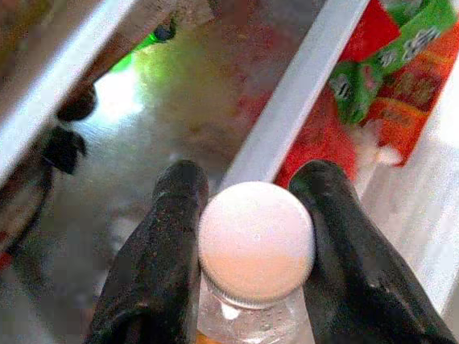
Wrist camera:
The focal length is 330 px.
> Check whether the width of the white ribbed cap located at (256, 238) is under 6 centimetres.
Yes
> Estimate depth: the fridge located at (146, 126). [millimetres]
378 millimetres
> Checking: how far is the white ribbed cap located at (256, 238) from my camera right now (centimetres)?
7.4 centimetres
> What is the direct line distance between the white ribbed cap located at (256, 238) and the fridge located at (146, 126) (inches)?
12.7 inches
